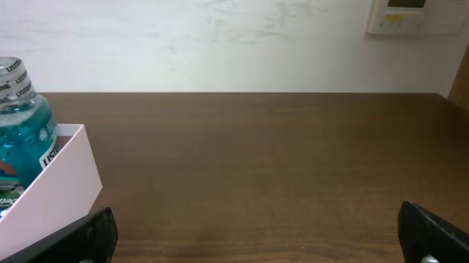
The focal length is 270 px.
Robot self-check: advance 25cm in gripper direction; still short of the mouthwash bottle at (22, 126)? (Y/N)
N
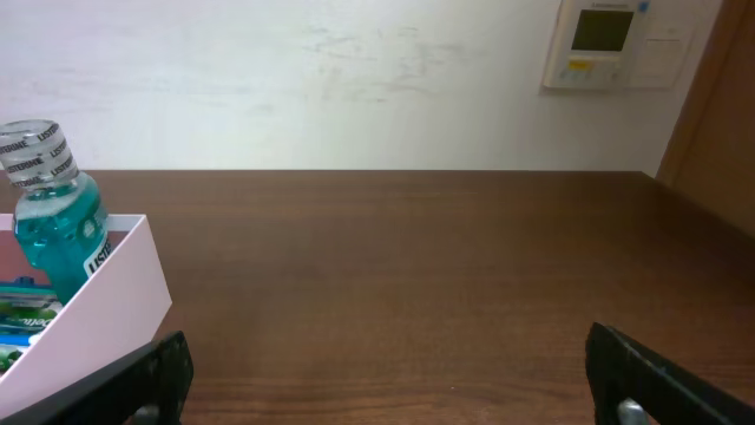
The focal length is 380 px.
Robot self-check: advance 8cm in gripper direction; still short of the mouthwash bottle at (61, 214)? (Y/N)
Y
